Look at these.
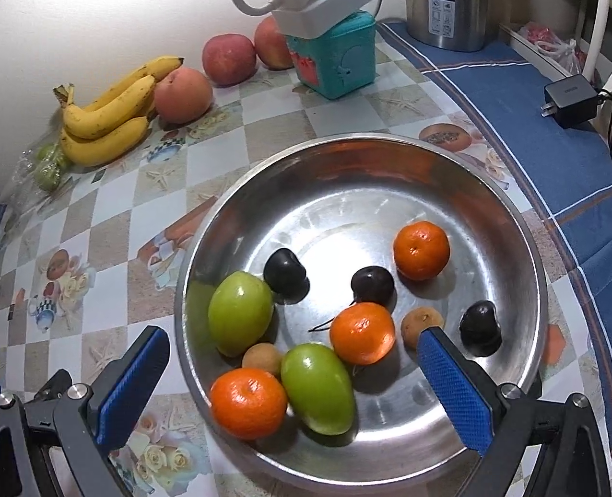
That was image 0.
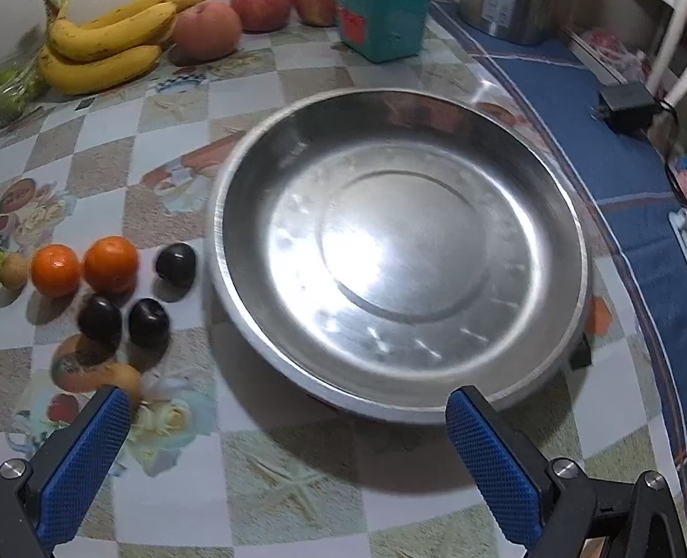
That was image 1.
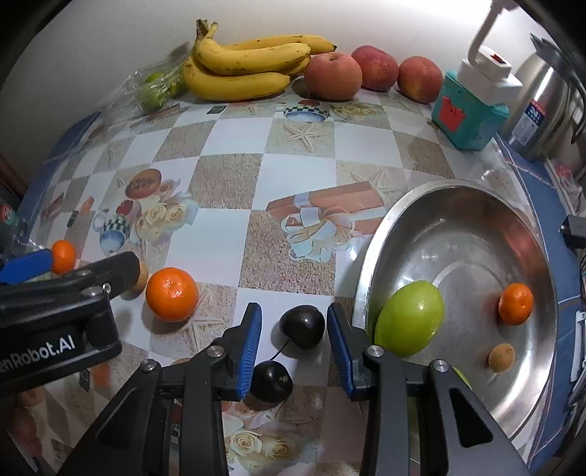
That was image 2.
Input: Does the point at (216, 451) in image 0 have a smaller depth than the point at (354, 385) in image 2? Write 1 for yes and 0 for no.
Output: 0
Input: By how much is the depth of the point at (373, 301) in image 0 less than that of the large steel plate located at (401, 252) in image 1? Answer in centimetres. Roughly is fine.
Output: 6 cm.
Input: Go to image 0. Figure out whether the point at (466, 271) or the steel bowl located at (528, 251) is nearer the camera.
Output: The steel bowl located at (528, 251).
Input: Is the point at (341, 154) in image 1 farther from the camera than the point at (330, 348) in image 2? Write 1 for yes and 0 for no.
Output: 1
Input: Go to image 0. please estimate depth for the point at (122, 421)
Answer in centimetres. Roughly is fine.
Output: 6 cm.
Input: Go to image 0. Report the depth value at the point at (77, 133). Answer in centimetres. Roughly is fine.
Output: 29 cm.
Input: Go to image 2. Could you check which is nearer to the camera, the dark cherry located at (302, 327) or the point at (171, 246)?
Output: The dark cherry located at (302, 327).
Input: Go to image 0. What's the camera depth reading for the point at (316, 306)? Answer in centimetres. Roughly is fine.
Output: 19 cm.
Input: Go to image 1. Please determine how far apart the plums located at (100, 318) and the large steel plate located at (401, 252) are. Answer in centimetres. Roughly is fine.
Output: 18 cm.
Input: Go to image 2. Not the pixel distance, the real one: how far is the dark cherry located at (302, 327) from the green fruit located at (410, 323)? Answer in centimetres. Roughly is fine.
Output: 6 cm.
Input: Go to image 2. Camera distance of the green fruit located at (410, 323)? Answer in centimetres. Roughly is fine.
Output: 11 cm.
